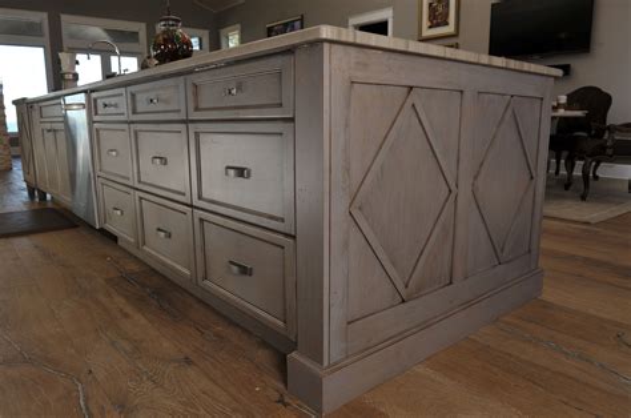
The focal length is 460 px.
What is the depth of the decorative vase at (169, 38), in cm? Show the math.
Endpoints: (168, 10), (168, 62)
Actual size ≈ 22.2 cm
Size in pixels = 62 - 10 = 52 px
Depth = focal length × actual size / size in pixels = 460 × 22.2 / 52 = 196.4 cm
